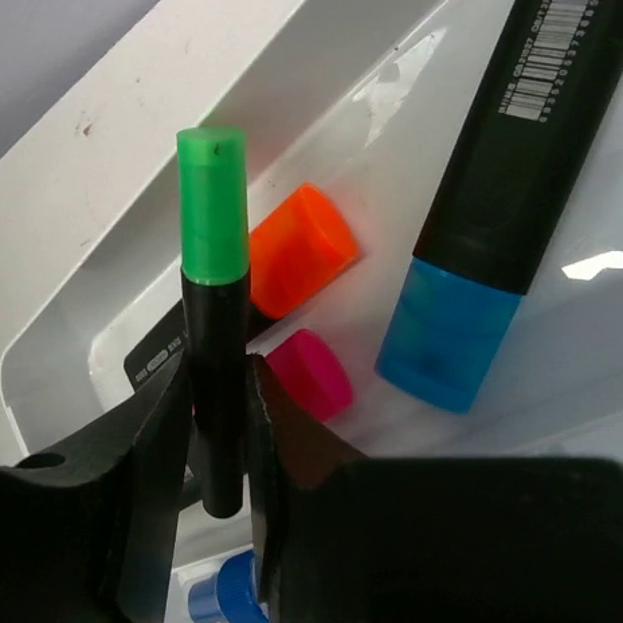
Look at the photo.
> Quick check: fingertips to the green-capped marker at (x=212, y=183), along the approach axis, how far?
Roughly 0.005 meters.
